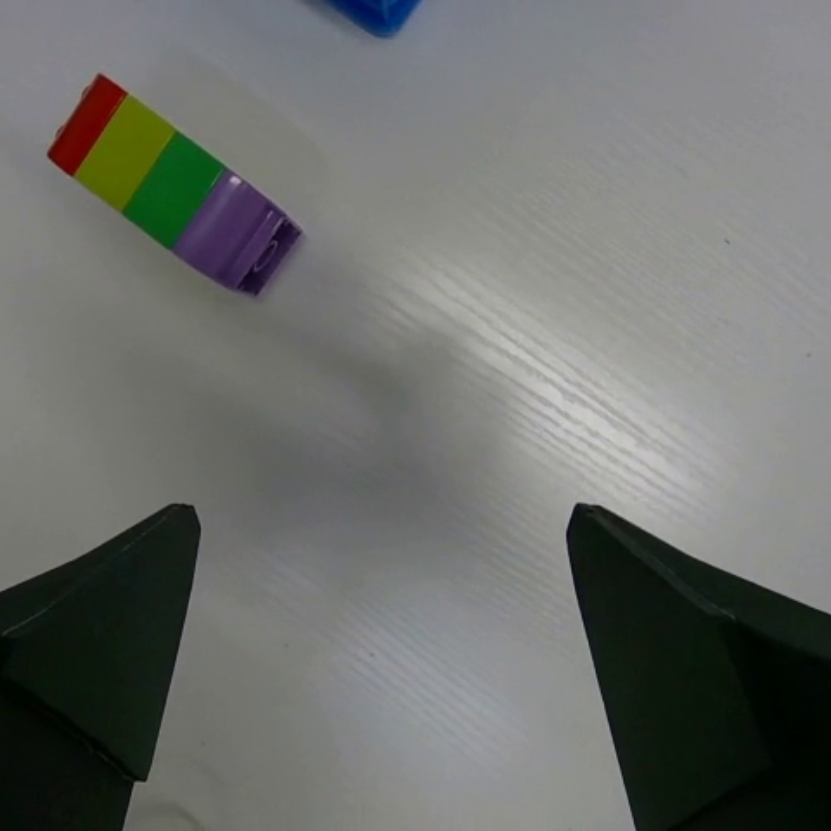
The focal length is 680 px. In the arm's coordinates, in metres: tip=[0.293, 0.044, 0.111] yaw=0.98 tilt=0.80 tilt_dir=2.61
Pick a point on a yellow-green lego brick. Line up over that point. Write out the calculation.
Yellow-green lego brick: pixel (135, 134)
Spot straight below the gripper: (402, 458)
Error right in the picture ≈ -0.080 m
Error up in the picture ≈ 0.108 m
Picture right, in the arm's axes = (cos(yaw), sin(yaw)) = (cos(0.98), sin(0.98)) = (0.557, 0.830)
Picture up, in the arm's axes = (-sin(yaw), cos(yaw)) = (-0.830, 0.557)
Move = error right × picture right + error up × picture up = -0.080 × (0.557, 0.830) + 0.108 × (-0.830, 0.557) = (-0.134, -0.006) m
New position = tip + move = (0.293, 0.044) + (-0.134, -0.006) = (0.159, 0.038) m
Length of the move = √((-0.134)² + (-0.006)²) = 0.134 m
Lined up before the move (within 0.02 m)? 0.134 ≥ 0.02, so no
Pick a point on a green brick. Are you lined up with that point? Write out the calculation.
Green brick: pixel (175, 189)
Spot straight below the gripper: (402, 458)
Error right in the picture ≈ -0.067 m
Error up in the picture ≈ 0.091 m
Picture right, in the arm's axes = (cos(yaw), sin(yaw)) = (cos(0.98), sin(0.98)) = (0.557, 0.830)
Picture up, in the arm's axes = (-sin(yaw), cos(yaw)) = (-0.830, 0.557)
Move = error right × picture right + error up × picture up = -0.067 × (0.557, 0.830) + 0.091 × (-0.830, 0.557) = (-0.113, -0.005) m
New position = tip + move = (0.293, 0.044) + (-0.113, -0.005) = (0.180, 0.039) m
Length of the move = √((-0.113)² + (-0.005)²) = 0.113 m
Lined up (within 0.02 m)? 0.113 ≥ 0.02, so no
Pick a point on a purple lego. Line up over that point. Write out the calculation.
Purple lego: pixel (236, 241)
Spot straight below the gripper: (402, 458)
Error right in the picture ≈ -0.051 m
Error up in the picture ≈ 0.076 m
Picture right, in the arm's axes = (cos(yaw), sin(yaw)) = (cos(0.98), sin(0.98)) = (0.557, 0.830)
Picture up, in the arm's axes = (-sin(yaw), cos(yaw)) = (-0.830, 0.557)
Move = error right × picture right + error up × picture up = -0.051 × (0.557, 0.830) + 0.076 × (-0.830, 0.557) = (-0.091, 0.000) m
New position = tip + move = (0.293, 0.044) + (-0.091, 0.000) = (0.202, 0.044) m
Length of the move = √((-0.091)² + 0.000²) = 0.091 m
Lined up before the move (within 0.02 m)? 0.091 ≥ 0.02, so no
